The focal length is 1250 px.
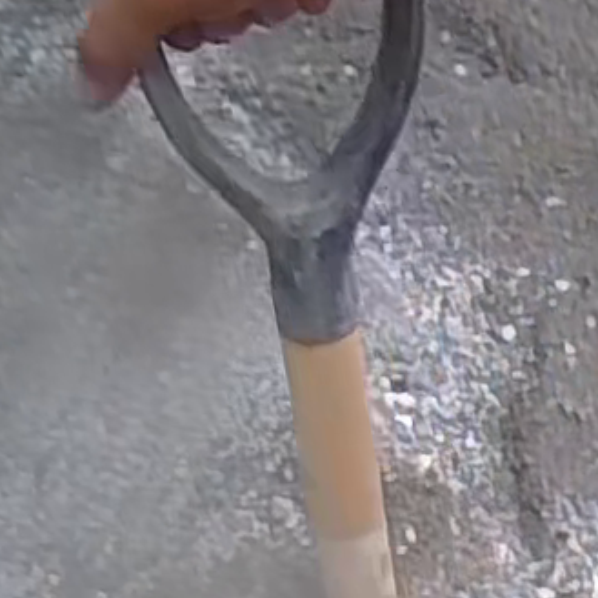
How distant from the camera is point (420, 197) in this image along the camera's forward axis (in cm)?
159.5

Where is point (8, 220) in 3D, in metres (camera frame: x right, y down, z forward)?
(-0.319, -0.085, 1.389)

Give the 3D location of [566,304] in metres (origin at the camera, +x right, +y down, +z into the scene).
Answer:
(0.345, 0.007, 1.607)

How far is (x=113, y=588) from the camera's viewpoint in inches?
46.51

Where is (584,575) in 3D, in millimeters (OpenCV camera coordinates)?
(314, 303, 1346)

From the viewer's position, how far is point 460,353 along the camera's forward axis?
1.507 m

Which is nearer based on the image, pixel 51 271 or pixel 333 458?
pixel 333 458

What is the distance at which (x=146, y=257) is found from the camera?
138.0cm

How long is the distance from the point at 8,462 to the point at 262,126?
0.587 m

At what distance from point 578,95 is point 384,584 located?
128.2 centimetres

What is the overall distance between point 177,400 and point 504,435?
394 millimetres

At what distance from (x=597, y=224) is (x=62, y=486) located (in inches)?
32.66

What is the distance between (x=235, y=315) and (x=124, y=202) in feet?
0.575

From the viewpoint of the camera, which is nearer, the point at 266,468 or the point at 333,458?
the point at 333,458

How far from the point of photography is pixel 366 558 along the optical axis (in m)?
0.620

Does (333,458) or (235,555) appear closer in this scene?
(333,458)

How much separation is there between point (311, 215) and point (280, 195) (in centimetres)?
1.5

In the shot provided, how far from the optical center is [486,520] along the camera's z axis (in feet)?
4.487

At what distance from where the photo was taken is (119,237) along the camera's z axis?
1.384 m

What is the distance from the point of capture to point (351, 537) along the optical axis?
61.2 centimetres

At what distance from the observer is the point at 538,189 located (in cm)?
168.0
